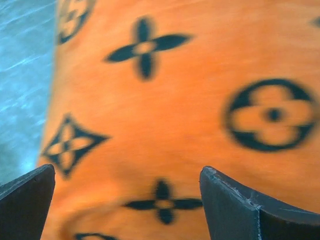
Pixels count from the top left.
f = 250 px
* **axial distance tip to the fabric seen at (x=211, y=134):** 3.7 centimeters
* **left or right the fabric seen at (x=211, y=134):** Right
